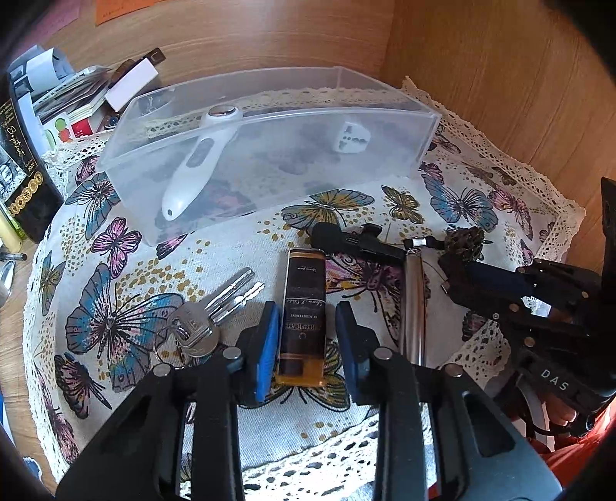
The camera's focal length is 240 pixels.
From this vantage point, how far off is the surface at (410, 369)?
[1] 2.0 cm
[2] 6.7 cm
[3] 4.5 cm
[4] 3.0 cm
2
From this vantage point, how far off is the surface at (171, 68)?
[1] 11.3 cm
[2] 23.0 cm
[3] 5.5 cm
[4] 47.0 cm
2
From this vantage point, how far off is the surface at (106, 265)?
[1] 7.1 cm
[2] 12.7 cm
2
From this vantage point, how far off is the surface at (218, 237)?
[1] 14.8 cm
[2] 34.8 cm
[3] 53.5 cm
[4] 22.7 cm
1
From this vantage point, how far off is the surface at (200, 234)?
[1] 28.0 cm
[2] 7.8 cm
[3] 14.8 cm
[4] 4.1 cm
3
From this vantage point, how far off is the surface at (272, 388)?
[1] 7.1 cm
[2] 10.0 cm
2
